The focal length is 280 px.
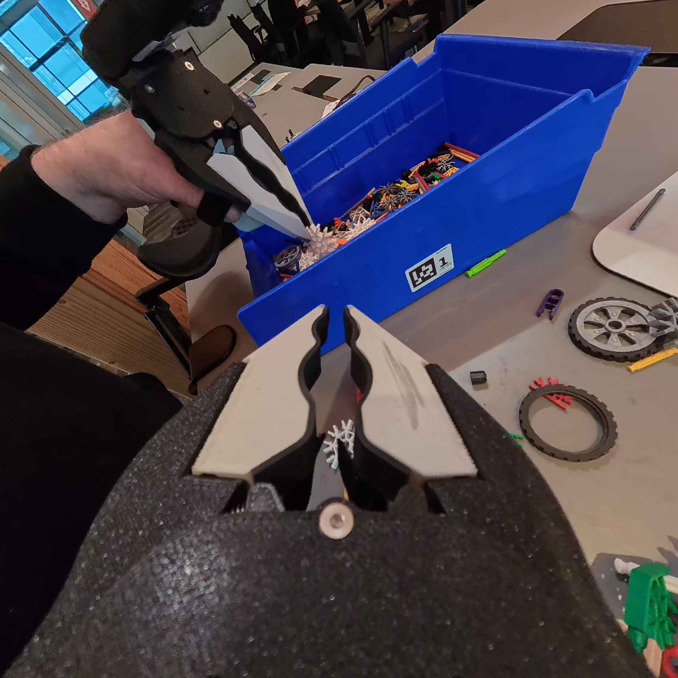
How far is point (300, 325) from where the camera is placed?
0.116 meters

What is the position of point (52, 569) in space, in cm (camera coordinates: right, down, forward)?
(-16.4, 13.2, 16.3)

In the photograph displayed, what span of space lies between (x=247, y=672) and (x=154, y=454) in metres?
0.046

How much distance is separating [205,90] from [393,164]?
0.216 metres

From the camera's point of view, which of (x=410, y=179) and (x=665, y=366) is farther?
(x=410, y=179)

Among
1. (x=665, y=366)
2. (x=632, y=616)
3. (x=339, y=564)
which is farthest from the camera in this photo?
(x=665, y=366)

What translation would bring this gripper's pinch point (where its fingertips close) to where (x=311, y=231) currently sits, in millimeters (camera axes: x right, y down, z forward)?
(-27, -90, 124)

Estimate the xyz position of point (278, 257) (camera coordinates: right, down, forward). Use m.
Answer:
(-0.078, -0.105, 0.367)

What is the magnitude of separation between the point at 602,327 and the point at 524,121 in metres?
0.188

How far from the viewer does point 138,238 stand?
3760mm

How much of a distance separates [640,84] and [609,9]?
197 millimetres

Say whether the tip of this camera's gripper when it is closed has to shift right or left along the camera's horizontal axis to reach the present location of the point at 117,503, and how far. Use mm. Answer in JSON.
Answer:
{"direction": "left", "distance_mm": 45}

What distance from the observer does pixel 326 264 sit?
18.5 centimetres

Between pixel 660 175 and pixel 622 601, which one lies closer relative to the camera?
pixel 622 601

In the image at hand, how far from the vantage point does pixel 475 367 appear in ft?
0.691

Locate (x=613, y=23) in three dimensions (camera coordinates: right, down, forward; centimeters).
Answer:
(33.1, -38.0, 34.3)

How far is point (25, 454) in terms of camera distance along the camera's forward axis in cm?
17.8

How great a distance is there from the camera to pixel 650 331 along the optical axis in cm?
17.0

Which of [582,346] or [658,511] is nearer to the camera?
[658,511]

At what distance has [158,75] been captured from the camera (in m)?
0.199

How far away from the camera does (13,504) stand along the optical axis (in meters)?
0.161

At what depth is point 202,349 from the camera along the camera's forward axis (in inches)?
13.93

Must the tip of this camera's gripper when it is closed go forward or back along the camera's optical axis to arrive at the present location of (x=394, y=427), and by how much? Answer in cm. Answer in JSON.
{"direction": "back", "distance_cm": 7.8}

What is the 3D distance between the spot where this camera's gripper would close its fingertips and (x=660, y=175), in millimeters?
286

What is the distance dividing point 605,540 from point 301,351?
0.587 feet

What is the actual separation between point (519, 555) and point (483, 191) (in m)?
0.204

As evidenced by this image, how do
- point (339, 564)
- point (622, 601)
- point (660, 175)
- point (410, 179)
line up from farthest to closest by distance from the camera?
point (410, 179), point (660, 175), point (622, 601), point (339, 564)
